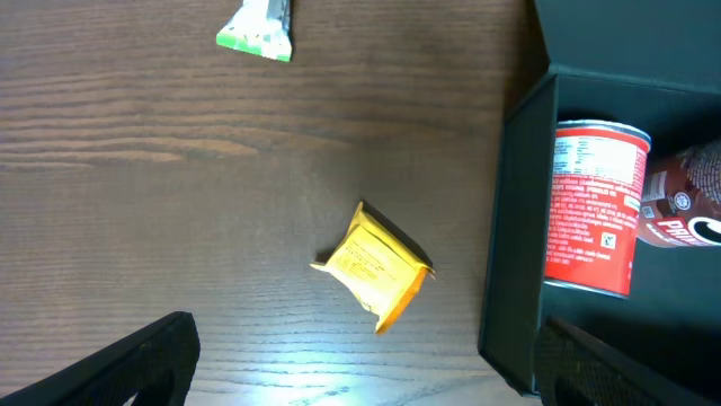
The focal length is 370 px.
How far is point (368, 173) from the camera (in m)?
0.29
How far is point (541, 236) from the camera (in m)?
0.20
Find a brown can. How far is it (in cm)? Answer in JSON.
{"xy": [679, 221], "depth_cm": 22.2}
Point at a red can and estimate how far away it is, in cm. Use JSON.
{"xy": [602, 147], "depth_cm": 21.7}
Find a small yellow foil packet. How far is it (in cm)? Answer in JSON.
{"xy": [376, 266], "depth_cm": 25.2}
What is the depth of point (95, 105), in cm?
30.0
